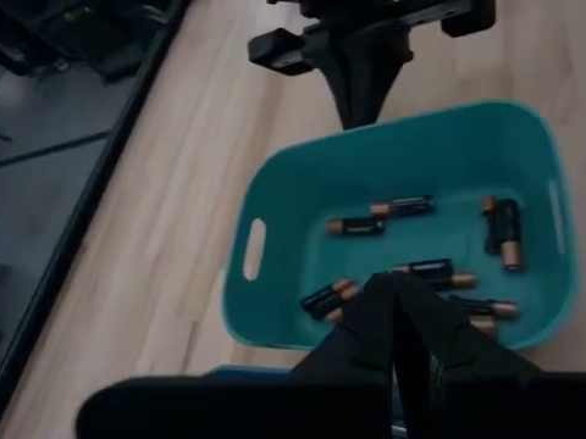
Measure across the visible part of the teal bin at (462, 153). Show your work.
True size ≈ 20.7 cm
Edges: (238, 226), (571, 224)
Size in the image = √((571 - 238)² + (226 - 224)²) = 333 px
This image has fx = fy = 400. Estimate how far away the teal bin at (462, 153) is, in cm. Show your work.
Distance = focal length · true size / size in the image = 400 · 20.7 / 333 = 24.9 cm
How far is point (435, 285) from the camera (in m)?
0.276
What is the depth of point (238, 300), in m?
0.266
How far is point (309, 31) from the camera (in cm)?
28.9
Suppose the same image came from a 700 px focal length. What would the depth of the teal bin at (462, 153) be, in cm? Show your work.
Distance = focal length · true size / size in the image = 700 · 20.7 / 333 = 43.5 cm
